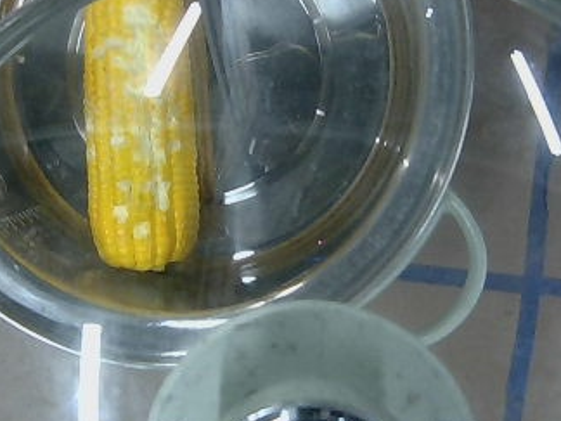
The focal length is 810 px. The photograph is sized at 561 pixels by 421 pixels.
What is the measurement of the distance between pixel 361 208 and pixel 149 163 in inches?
3.69

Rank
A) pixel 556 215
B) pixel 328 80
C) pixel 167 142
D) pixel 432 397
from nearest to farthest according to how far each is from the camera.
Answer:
pixel 432 397
pixel 167 142
pixel 328 80
pixel 556 215

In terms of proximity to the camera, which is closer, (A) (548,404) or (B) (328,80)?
(B) (328,80)

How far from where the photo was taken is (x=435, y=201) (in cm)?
31.5

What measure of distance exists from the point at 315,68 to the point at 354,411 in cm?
26.1

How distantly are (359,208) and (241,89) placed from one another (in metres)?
0.090

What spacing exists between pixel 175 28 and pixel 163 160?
5.9 cm

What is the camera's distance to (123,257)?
0.358m

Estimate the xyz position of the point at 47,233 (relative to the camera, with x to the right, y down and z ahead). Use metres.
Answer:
(-0.104, 0.010, 0.356)

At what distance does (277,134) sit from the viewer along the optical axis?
0.393 m

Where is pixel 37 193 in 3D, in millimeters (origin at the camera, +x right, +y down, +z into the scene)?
(-110, -8, 360)

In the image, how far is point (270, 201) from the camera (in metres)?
0.395

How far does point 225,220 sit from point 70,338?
0.339ft

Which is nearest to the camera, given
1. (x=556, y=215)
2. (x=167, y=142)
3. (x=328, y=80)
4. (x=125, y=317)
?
(x=125, y=317)

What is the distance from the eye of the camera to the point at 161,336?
12.90 inches

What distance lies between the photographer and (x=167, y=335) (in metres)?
0.328

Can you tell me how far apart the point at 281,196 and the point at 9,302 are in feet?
0.448

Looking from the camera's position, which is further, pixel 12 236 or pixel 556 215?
pixel 556 215

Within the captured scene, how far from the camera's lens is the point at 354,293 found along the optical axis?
1.048 feet

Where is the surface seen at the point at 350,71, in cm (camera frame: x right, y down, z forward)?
(3.3, -6.5, 37.5)

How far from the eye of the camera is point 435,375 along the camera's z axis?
167 mm

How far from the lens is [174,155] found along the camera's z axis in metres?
0.357
